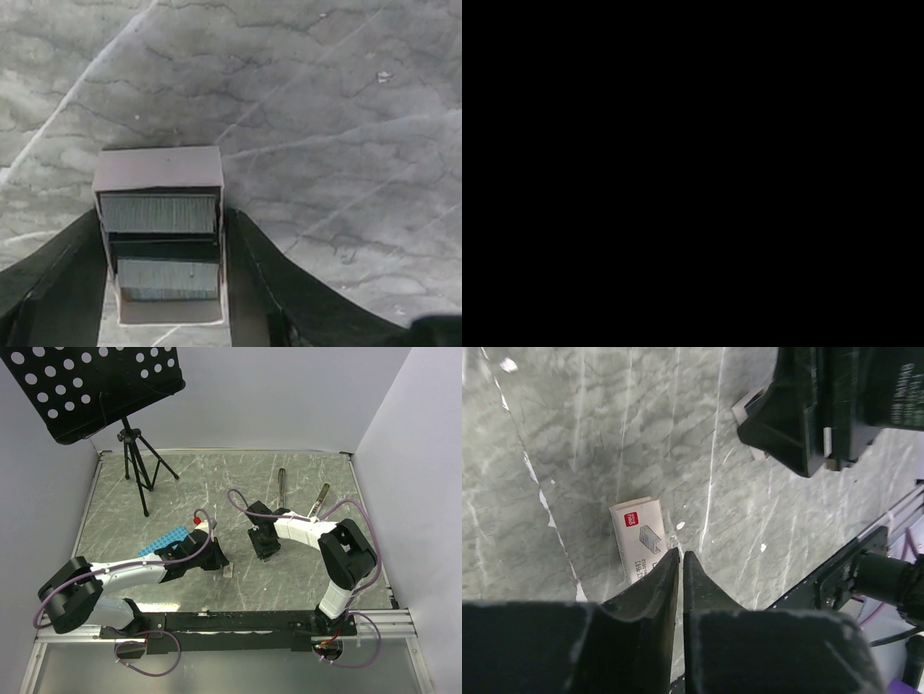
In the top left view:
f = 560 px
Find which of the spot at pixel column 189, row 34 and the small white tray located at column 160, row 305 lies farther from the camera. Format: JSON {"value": "small white tray located at column 160, row 305"}
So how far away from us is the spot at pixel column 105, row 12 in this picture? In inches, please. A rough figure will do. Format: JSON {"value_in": 4}
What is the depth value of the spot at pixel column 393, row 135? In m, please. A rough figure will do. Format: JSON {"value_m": 0.14}
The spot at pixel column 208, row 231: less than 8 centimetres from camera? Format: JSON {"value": false}
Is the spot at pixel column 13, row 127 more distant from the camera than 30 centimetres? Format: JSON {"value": false}
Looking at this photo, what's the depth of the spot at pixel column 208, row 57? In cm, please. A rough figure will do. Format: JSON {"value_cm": 12}
